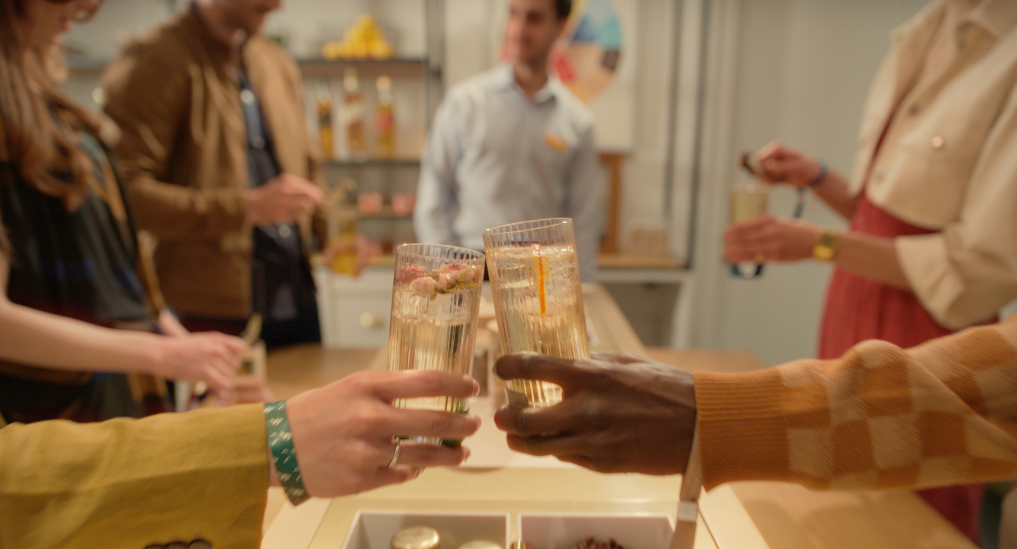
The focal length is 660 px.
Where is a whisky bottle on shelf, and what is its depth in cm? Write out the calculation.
Location: (353, 115)
Edges: (350, 67), (357, 158)
Size in pixels = sqrt((357 - 350)**2 + (158 - 67)**2) = 91 px
Real size ~ 30.9 cm
Depth = focal length * real size / size in pixels = 660 * 30.9 / 91 = 224.1 cm
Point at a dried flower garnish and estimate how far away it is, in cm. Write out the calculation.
Location: (443, 279)
Edges: (400, 280), (480, 276)
Size in pixels = sqrt((480 - 400)**2 + (280 - 276)**2) = 80 px
Real size ~ 5.8 cm
Depth = focal length * real size / size in pixels = 660 * 5.8 / 80 = 47.9 cm
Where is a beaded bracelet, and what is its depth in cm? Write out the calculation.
Location: (284, 451)
Edges: (270, 403), (298, 504)
Size in pixels = sqrt((298 - 270)**2 + (504 - 403)**2) = 105 px
Real size ~ 7.2 cm
Depth = focal length * real size / size in pixels = 660 * 7.2 / 105 = 45.3 cm
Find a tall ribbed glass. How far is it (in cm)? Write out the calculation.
Location: (435, 315)
Edges: (427, 441), (439, 246)
Size in pixels = sqrt((439 - 427)**2 + (441 - 246)**2) = 195 px
Real size ~ 14.4 cm
Depth = focal length * real size / size in pixels = 660 * 14.4 / 195 = 48.7 cm
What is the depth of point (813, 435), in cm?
48.9
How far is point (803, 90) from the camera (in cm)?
227.7
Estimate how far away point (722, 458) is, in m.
0.486
